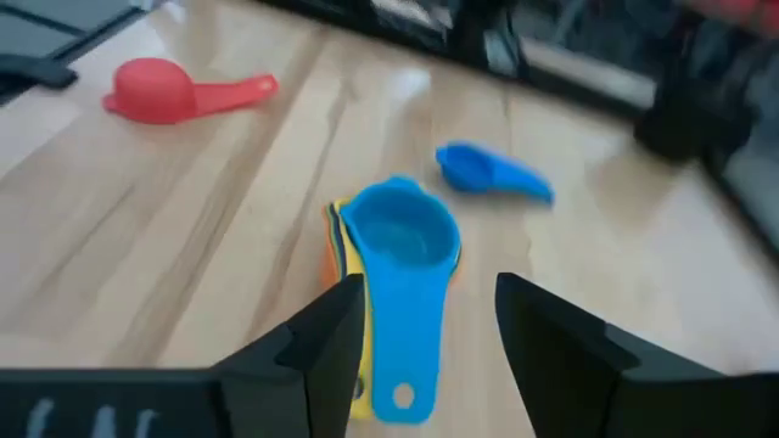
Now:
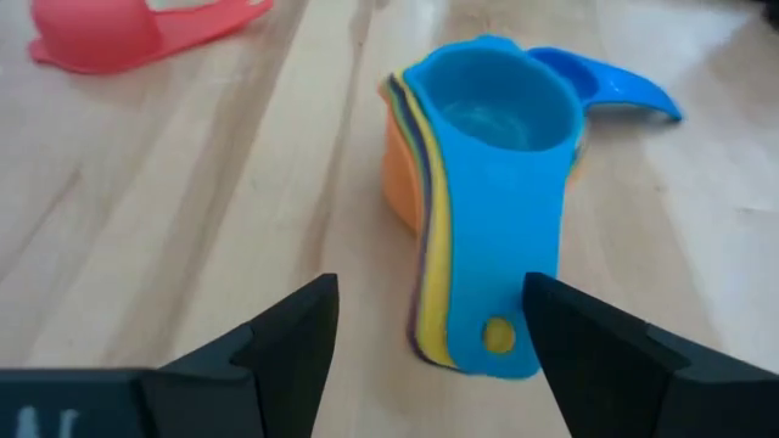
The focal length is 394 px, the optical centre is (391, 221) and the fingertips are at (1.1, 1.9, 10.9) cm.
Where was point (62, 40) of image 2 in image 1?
[129, 97]
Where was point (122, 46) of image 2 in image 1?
[170, 106]
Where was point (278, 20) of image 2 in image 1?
[279, 100]
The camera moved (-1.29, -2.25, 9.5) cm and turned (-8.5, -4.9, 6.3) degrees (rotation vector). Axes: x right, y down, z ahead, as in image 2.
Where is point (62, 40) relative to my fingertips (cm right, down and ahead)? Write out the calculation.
Same point in image 1: (129, 97)
Lens distortion: small
Without the rotation = (129, 97) rotated by (8.5, 4.9, -6.3) degrees = (148, 67)
Parallax in x = 148 - 62 = 86 px
Pixels from centre = 148 - 391 = -243 px
Depth = (focal length * move right - pixels from centre * move ahead) / parallax = (394 * (-1.29) - (-243) * 9.5) / 86 = (-508.26 - (-2308.5)) / 86 = 1800.24 / 86 = 20.9 cm
Right of the camera: about -17.7 cm
Down from the camera: about -9.7 cm
From the fingertips = (right, down, depth) - fingertips = (-17.7, -9.7, 20.9) - (1.1, 1.9, 10.9) = (-18.8, -11.6, 10.0) cm
Between the fingers? no
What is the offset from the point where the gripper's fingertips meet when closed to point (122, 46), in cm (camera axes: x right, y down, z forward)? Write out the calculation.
Same point in image 1: (170, 106)
Lens distortion: small
Without the rotation = (170, 106) rotated by (8.5, 4.9, -6.3) degrees = (188, 70)
Parallax in x = 188 - 122 = 66 px
Pixels from centre = 188 - 391 = -203 px
Depth = (focal length * move right - pixels from centre * move ahead) / parallax = (394 * (-1.29) - (-203) * 9.5) / 66 = (-508.26 - (-1928.5)) / 66 = 1420.24 / 66 = 21.5 cm
Right of the camera: about -14.9 cm
Down from the camera: about -9.7 cm
From the fingertips = (right, down, depth) - fingertips = (-14.9, -9.7, 21.5) - (1.1, 1.9, 10.9) = (-16.0, -11.6, 10.6) cm
Between the fingers? no
